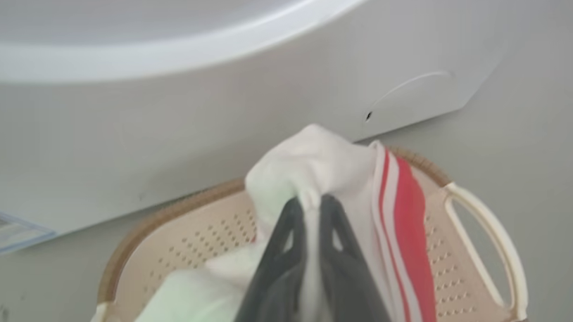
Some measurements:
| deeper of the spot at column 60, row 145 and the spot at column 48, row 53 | The spot at column 60, row 145. |
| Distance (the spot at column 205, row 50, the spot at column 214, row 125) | 81 mm. |
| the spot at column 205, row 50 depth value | 252 mm. |
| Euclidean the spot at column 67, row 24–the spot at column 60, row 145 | 106 mm. |
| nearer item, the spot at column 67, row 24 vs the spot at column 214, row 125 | The spot at column 67, row 24. |
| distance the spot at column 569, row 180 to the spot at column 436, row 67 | 284 mm. |
